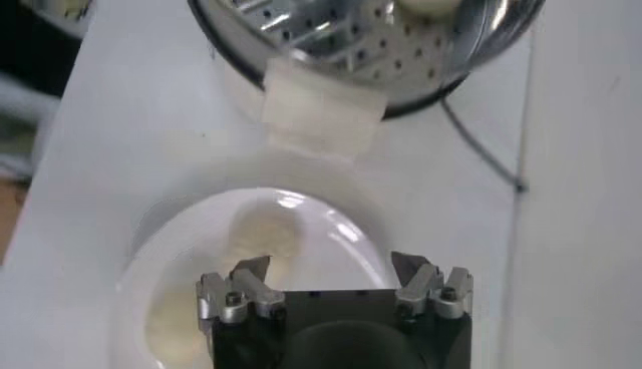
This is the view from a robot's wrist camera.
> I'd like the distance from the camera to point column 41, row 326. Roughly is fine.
Roughly 13 inches
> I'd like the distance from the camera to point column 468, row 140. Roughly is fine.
Roughly 18 inches
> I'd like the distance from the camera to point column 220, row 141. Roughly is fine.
Roughly 16 inches
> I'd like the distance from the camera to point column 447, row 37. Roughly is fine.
Roughly 12 inches
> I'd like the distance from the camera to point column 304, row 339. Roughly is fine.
Roughly 5 inches
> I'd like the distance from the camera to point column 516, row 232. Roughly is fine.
Roughly 18 inches
